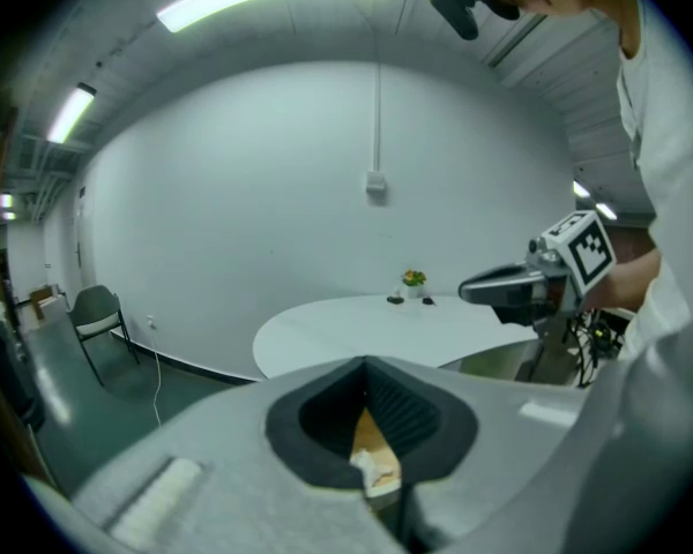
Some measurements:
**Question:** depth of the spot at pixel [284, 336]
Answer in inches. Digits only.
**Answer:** 20.0

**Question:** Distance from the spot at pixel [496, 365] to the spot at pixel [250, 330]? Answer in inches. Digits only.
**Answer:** 49.9

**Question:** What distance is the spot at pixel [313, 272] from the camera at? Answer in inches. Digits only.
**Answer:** 34.5

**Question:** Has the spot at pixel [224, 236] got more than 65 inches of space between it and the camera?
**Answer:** No

